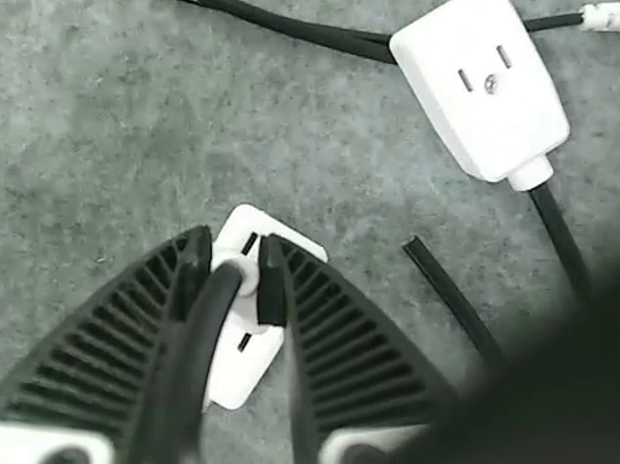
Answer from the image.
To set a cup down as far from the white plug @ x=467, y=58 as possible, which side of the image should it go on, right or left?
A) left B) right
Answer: A
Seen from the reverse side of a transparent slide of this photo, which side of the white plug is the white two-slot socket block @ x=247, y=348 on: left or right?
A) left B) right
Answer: B
